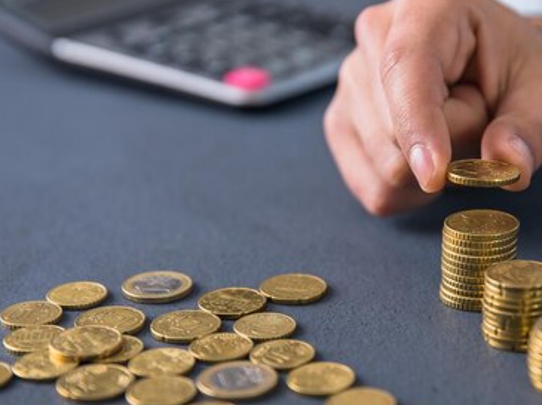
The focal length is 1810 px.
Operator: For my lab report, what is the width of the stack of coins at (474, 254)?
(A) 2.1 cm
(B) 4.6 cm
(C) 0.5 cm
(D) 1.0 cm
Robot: (A)
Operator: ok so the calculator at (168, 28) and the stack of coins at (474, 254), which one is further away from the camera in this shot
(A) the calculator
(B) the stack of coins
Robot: (A)
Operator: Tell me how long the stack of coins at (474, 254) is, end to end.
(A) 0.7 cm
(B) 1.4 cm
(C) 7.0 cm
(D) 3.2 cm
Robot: (D)
